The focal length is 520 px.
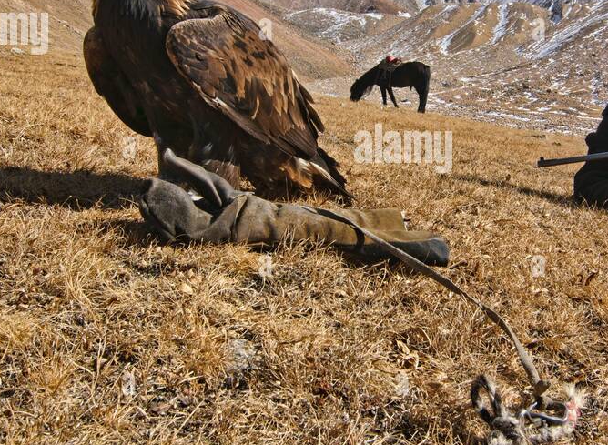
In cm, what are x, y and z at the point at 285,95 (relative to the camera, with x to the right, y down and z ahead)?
(-12, -98, 404)

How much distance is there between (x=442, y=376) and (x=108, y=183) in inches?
121

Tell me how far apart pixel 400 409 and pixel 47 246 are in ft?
6.31

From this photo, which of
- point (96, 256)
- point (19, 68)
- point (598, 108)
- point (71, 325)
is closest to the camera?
point (71, 325)

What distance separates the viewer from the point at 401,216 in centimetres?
346

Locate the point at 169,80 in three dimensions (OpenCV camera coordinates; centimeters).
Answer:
(-82, -92, 351)

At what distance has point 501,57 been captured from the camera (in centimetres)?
6957

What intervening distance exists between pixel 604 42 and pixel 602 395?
73237 millimetres

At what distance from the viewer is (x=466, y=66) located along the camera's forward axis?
217 ft

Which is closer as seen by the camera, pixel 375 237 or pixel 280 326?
pixel 280 326

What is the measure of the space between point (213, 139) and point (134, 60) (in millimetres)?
678

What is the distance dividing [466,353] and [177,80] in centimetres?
244

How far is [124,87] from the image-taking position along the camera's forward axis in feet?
12.8

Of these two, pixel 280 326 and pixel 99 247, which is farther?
pixel 99 247

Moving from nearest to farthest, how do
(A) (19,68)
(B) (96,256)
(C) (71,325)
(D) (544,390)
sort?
(D) (544,390) → (C) (71,325) → (B) (96,256) → (A) (19,68)

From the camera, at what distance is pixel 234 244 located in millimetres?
3131

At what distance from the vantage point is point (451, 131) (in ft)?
39.3

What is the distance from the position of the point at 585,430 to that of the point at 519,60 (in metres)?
74.1

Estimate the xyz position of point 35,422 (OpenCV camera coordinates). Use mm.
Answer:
(-796, 609, 1842)

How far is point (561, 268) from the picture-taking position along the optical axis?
10.9 ft

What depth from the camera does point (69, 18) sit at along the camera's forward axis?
1654 inches

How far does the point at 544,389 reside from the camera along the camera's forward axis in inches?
76.3

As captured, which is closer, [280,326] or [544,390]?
[544,390]
